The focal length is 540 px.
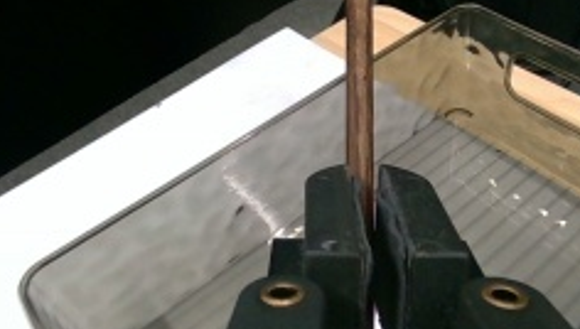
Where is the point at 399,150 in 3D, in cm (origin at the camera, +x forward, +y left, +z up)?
(32.2, -6.6, 0.8)

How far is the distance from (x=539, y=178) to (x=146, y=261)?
21.4 cm

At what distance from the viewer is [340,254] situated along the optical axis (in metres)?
0.073

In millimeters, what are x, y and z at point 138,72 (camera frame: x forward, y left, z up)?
(1286, 358, 219)

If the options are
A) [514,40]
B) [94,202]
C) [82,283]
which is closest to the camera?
[82,283]

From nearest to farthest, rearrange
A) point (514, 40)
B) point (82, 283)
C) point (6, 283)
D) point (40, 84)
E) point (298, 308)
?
1. point (298, 308)
2. point (82, 283)
3. point (514, 40)
4. point (6, 283)
5. point (40, 84)

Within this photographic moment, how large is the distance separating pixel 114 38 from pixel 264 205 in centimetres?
103.8

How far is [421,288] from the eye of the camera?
7.2 centimetres

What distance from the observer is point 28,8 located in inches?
41.28

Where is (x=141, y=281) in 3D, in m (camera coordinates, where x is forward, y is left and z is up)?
(0.253, 0.069, -0.055)

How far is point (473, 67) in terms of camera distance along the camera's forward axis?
31.1 cm

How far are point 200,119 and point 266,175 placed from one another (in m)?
0.121

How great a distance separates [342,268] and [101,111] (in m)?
1.280

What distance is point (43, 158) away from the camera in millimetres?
1210

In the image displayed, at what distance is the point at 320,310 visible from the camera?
2.58 inches

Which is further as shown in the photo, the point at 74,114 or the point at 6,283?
the point at 74,114

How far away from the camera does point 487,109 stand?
0.320 metres

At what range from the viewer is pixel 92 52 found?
117.9 cm

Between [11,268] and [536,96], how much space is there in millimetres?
315

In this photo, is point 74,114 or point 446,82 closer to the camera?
point 446,82

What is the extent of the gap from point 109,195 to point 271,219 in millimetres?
114

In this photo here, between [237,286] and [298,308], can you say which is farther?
[237,286]

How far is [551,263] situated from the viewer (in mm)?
258
